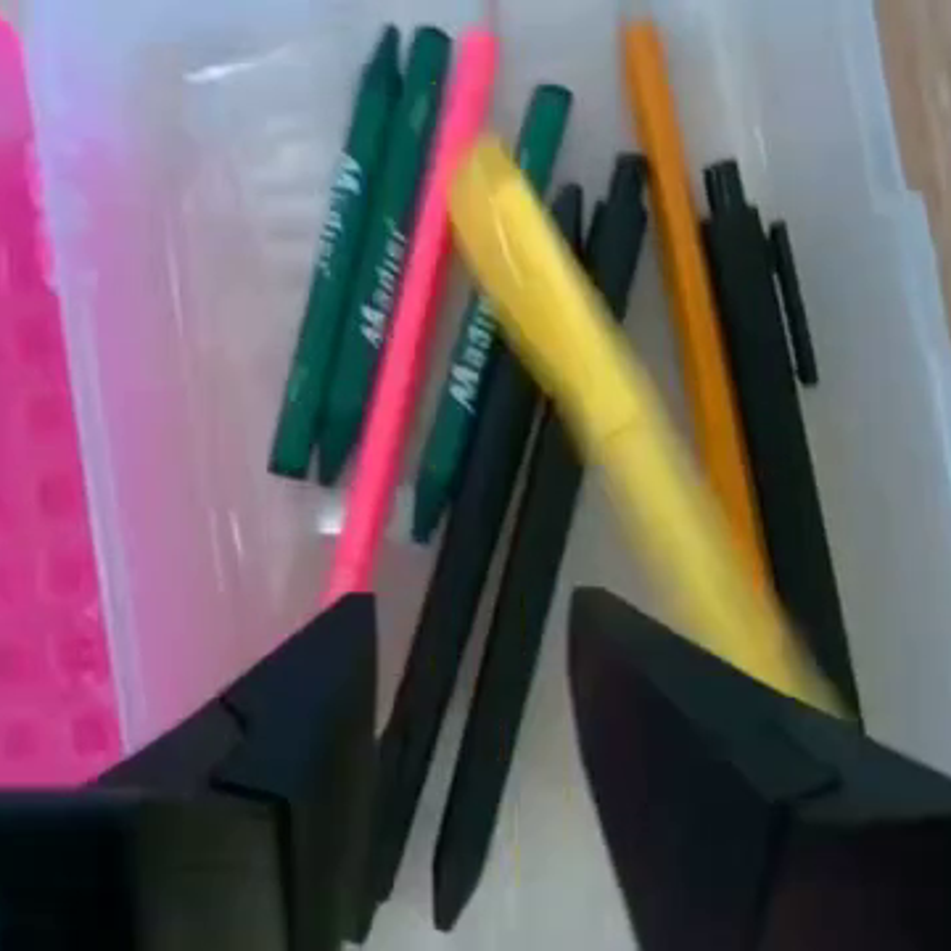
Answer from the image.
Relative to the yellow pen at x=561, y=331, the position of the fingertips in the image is lower.
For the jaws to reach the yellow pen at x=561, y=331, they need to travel 1 inch right, 1 inch up and 2 inches forward.
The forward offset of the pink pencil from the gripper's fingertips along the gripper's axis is 3 inches.
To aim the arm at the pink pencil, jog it 0 inches right and 3 inches up.
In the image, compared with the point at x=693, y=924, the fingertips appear higher.
